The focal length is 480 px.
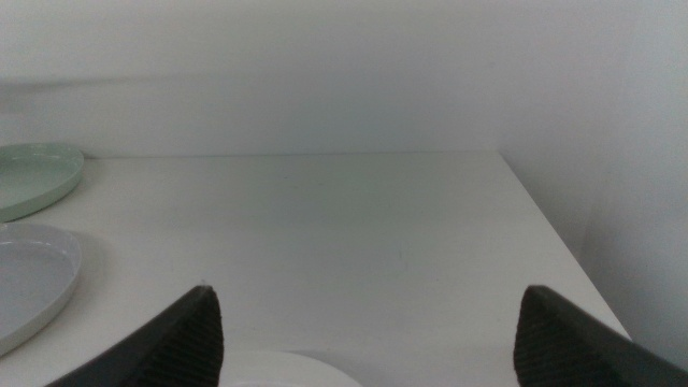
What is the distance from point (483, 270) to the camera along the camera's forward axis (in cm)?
41.5

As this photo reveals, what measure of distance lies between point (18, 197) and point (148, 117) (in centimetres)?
17.1

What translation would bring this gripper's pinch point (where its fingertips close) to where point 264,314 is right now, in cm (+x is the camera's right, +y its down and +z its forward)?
(-6.2, 5.8, 25.1)

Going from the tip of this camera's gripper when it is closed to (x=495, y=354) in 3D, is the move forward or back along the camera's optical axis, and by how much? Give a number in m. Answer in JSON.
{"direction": "forward", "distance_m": 0.212}

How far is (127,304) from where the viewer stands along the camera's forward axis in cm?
38.1

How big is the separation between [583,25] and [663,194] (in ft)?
0.692

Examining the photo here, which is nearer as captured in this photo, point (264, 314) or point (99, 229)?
point (264, 314)

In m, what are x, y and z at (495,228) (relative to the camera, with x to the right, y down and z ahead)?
(0.155, 0.032, 0.476)

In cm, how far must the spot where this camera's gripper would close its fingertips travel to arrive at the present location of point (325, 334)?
24.1

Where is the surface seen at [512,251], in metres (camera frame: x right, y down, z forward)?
(0.159, 0.050, 0.441)

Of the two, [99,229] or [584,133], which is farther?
[584,133]

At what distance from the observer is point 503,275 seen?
0.408m

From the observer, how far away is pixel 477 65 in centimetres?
58.7

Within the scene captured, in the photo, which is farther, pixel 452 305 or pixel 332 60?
pixel 332 60

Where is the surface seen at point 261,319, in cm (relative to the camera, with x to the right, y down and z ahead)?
(-5.6, 9.3, 36.4)

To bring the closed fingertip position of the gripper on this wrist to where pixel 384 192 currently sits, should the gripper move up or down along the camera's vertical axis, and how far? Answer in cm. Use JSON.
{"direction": "up", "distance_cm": 3.5}

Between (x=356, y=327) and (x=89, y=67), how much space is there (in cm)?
46.4

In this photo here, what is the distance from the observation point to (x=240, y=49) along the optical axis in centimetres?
57.9

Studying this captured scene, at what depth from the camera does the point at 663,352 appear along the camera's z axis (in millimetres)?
511

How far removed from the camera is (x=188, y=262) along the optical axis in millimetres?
431

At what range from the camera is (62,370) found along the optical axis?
322 millimetres

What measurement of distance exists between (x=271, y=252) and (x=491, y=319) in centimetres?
19.8

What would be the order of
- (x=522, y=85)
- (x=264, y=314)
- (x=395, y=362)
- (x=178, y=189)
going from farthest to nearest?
(x=522, y=85), (x=178, y=189), (x=264, y=314), (x=395, y=362)

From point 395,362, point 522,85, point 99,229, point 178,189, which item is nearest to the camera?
point 395,362

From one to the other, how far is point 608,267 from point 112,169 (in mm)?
646

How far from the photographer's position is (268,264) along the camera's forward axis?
1.398 feet

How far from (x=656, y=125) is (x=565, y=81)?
0.114 m
